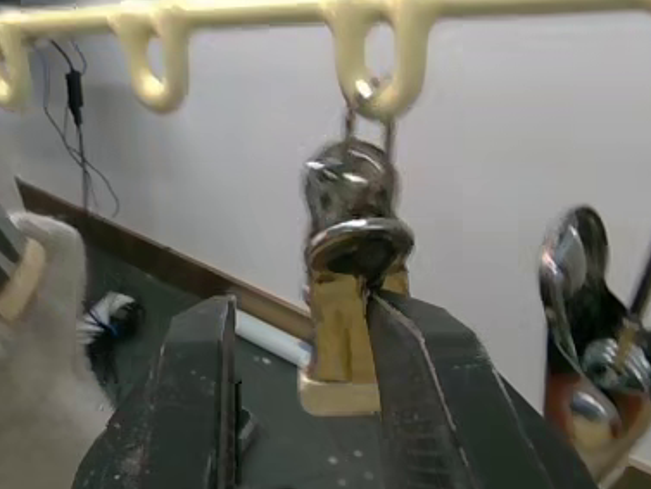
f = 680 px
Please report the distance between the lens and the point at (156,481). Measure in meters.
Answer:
0.062
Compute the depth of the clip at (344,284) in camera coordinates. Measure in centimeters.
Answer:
10.9
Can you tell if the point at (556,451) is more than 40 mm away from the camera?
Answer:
Yes.
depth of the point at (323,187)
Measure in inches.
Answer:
4.4
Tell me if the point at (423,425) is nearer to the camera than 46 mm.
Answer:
No.
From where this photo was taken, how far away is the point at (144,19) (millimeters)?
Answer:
102
